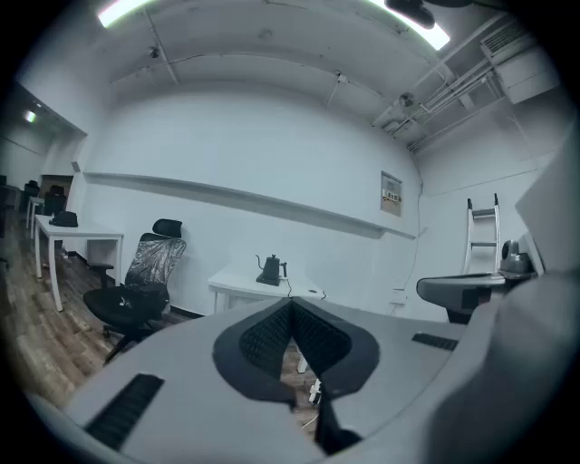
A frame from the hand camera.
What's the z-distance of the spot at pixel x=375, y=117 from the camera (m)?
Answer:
approx. 1.44 m
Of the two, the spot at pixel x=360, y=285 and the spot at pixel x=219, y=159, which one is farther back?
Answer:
the spot at pixel x=360, y=285
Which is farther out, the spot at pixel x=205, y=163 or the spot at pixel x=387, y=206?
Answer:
the spot at pixel x=387, y=206
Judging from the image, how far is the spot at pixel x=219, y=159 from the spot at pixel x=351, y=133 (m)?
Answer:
approx. 1.61 m
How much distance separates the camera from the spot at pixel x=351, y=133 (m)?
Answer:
approx. 1.46 m
